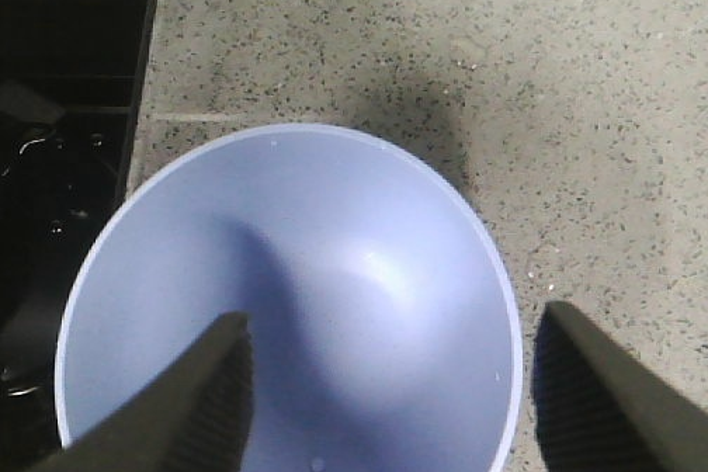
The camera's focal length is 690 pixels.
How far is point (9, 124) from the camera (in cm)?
33.0
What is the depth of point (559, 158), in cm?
29.5
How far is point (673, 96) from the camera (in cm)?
29.7
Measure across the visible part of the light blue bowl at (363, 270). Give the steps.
Real size ~ 14.7 cm
Edges: (63, 323), (519, 323)
Size in pixels = 519 - 63 = 456 px
